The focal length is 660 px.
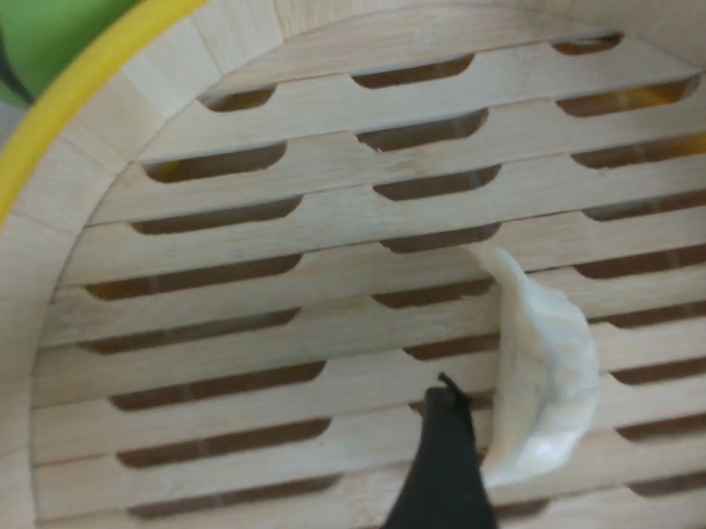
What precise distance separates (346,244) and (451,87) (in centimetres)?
4.8

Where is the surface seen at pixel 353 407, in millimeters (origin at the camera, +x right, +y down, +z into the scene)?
(0, 35, 160)

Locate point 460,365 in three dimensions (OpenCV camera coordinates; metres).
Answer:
(0.026, 0.025, 0.162)

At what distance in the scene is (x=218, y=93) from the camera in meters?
0.166

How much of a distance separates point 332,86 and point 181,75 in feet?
0.120

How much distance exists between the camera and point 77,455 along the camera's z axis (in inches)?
6.18

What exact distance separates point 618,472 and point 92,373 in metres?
0.127

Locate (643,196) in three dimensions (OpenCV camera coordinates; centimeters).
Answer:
(7.2, -1.7, 16.5)

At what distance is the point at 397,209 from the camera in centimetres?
16.5

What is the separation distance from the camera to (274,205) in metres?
0.165

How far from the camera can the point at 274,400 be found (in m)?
0.160

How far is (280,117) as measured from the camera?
0.545 feet

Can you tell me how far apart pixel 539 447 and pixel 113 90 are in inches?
5.05

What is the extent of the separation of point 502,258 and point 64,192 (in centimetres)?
10.6

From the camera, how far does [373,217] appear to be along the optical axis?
0.542 ft

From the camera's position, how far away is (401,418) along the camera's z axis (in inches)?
6.25

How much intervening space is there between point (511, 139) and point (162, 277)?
0.093 m

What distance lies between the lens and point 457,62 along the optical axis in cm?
16.7
